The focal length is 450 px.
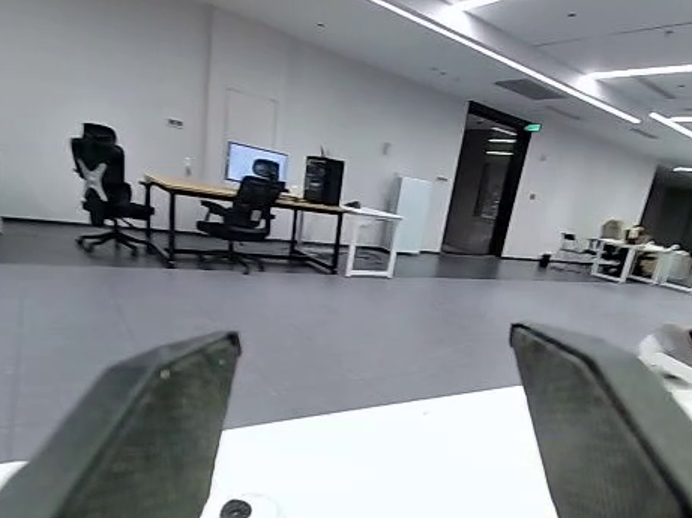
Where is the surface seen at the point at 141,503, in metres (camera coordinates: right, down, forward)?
(-0.028, 0.034, 0.059)

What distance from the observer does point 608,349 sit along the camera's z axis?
0.231 feet

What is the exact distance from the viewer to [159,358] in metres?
0.072

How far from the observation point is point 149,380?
2.60 inches

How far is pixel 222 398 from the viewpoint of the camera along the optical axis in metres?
0.090

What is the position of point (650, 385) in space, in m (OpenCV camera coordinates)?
(0.043, 0.018, 0.063)

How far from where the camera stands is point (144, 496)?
6.0 cm

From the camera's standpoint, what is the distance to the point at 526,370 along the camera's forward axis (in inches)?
3.48

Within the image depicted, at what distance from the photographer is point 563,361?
0.073 metres

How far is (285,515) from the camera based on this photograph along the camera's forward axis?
14.54 inches

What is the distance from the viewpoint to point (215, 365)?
0.087 meters

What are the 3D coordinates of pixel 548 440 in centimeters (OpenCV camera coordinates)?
(3.5, 3.2, 7.6)
